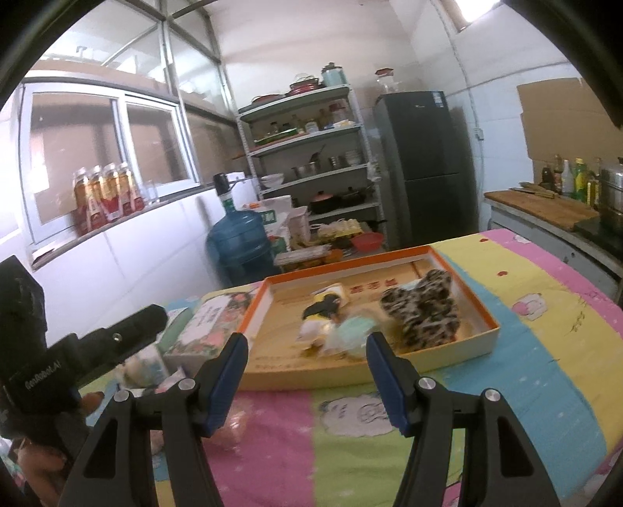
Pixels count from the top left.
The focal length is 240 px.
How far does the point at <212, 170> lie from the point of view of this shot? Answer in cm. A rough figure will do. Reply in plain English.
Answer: About 151 centimetres from the camera.
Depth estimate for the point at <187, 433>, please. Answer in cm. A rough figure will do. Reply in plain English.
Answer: About 5 centimetres from the camera.
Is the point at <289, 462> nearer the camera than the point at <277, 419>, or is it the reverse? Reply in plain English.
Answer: Should be the point at <289, 462>.
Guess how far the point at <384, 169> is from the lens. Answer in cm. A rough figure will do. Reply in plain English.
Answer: Looks like 203 centimetres.
